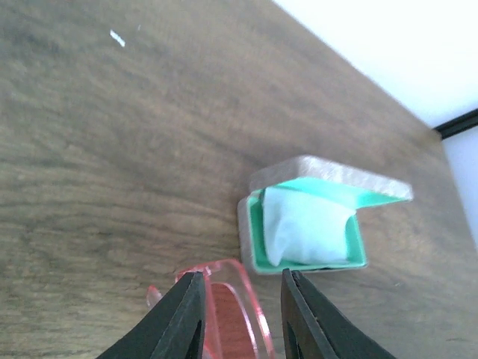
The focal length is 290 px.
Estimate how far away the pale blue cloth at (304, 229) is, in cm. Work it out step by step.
True size ≈ 6.5 cm
Edges: (299, 263), (311, 194)
Apparent size = sqrt((311 - 299)^2 + (263 - 194)^2) = 70 px
Distance from the camera = focal length * true size / apparent size = 290 * 6.5 / 70 = 26.9 cm
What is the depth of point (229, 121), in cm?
29.3
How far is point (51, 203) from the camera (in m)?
0.175
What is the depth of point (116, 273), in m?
0.183
